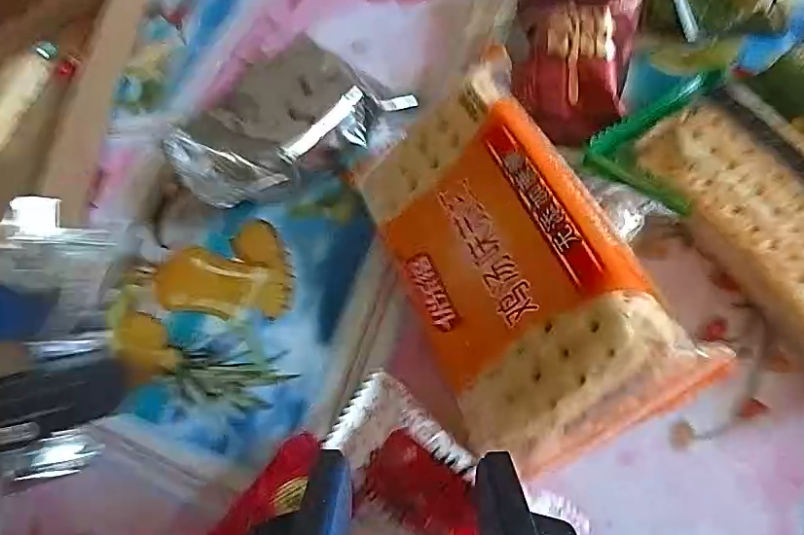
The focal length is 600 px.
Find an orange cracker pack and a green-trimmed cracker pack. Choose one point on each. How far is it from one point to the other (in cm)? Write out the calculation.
Orange cracker pack: pixel (534, 274), depth ≈ 14.2 cm
Green-trimmed cracker pack: pixel (777, 224), depth ≈ 14.0 cm
Offset in the image plane ≈ 7.2 cm
Depth offset = 14.2 - 14.0 = 0.2 cm
Straight-line distance = √(offset in the image plane² + depth offset²) = √(7.2² + 0.2²) = 7.2 cm
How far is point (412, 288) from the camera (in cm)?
16.8
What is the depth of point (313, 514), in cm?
9.6
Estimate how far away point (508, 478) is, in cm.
10.9
